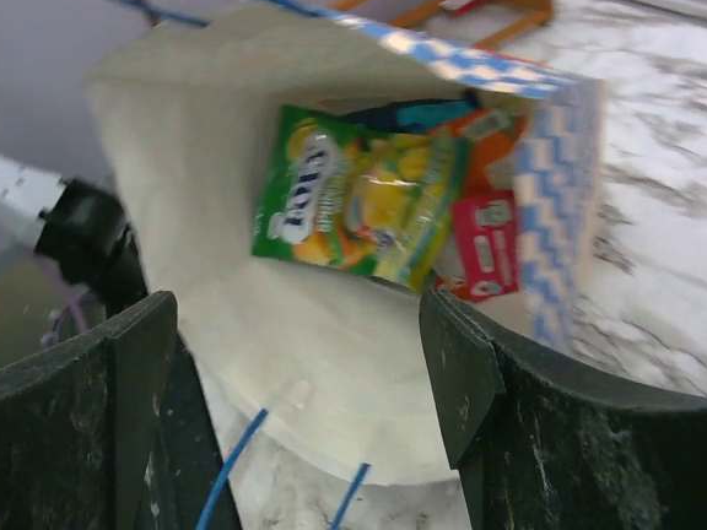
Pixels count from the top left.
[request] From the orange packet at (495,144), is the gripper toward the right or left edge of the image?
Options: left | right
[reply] left
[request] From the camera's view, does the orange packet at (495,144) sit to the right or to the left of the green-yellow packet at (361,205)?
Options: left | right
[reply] right
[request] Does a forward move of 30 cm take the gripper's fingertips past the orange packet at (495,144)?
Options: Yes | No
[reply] Yes
